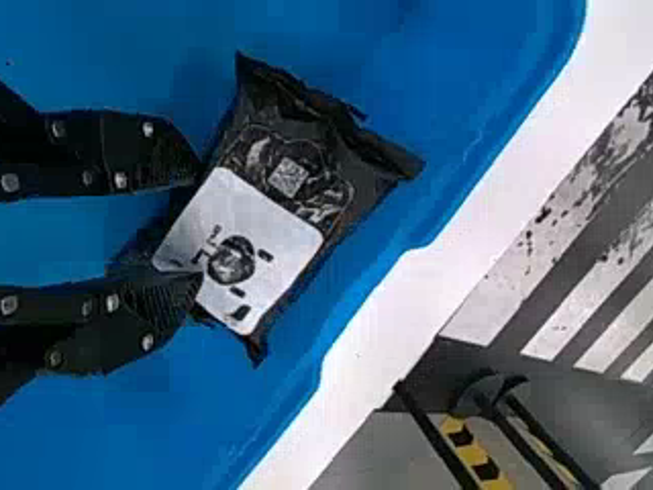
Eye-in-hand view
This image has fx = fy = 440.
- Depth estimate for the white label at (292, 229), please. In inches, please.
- 8 inches
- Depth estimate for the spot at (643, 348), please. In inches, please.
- 125 inches
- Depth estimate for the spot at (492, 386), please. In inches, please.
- 91 inches
